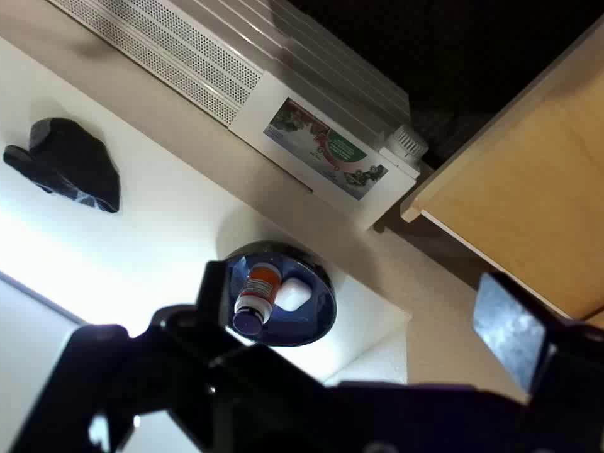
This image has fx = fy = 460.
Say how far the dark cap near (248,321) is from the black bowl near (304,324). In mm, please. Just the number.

111

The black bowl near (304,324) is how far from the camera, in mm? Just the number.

703

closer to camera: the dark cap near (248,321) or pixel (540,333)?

pixel (540,333)

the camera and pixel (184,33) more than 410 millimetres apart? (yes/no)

yes

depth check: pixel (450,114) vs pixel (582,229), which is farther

pixel (450,114)

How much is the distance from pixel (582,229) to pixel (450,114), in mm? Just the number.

508

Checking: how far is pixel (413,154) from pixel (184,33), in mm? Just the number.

402

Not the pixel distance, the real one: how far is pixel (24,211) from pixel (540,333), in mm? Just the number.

805

